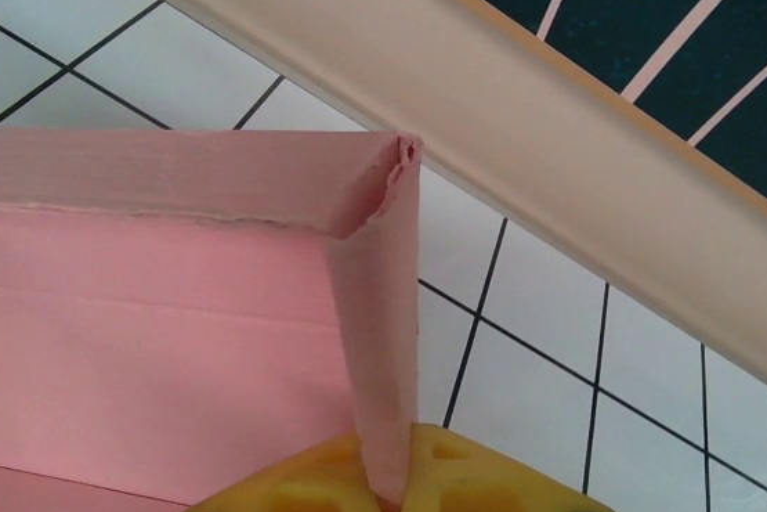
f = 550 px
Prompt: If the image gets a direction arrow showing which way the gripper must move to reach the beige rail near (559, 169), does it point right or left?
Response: Right

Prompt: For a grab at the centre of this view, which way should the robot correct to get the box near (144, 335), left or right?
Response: Left

